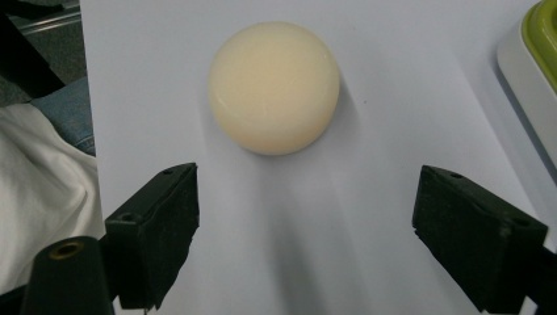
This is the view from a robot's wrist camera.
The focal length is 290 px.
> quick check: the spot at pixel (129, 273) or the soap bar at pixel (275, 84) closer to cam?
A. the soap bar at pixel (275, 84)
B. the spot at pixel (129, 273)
B
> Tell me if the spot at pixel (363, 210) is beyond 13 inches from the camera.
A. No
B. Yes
A
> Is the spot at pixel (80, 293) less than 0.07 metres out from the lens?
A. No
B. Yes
B
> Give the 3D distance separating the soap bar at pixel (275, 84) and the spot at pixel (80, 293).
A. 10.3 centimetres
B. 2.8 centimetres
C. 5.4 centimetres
A
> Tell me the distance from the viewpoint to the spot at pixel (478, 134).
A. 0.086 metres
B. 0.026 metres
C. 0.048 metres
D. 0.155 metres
D
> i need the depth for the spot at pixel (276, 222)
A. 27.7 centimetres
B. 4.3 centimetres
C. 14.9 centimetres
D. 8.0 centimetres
C
